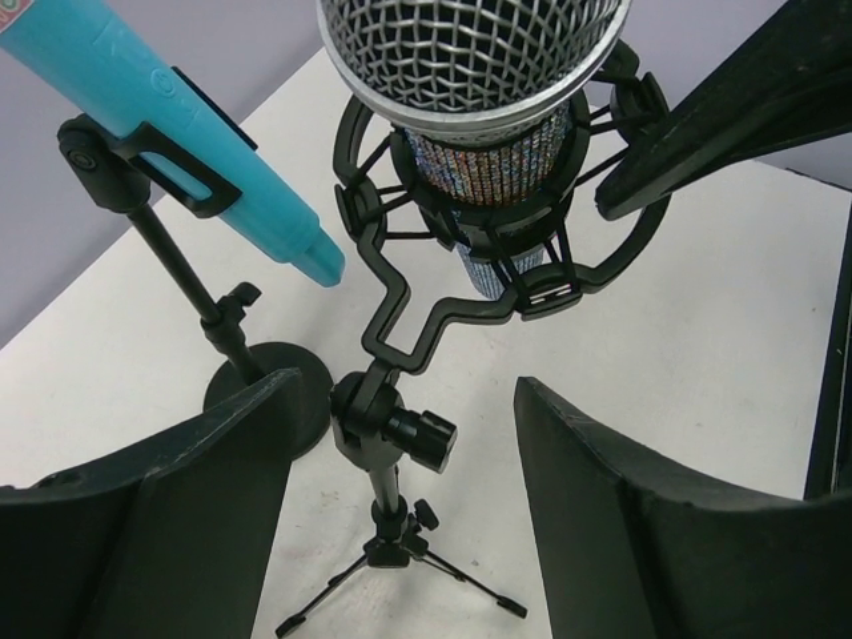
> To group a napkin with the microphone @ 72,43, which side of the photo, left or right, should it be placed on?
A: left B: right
A
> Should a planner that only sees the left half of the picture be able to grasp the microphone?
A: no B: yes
B
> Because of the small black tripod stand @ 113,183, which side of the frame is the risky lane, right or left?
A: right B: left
B
